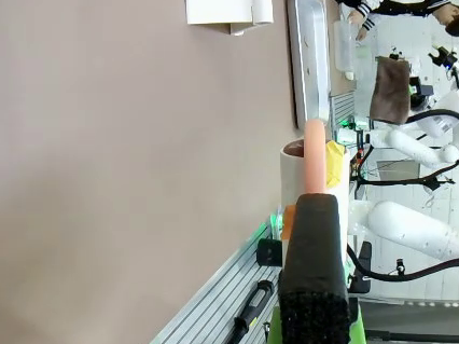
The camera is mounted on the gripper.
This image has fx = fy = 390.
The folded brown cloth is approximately 0.094 metres in width.
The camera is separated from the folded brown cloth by 0.926 metres.
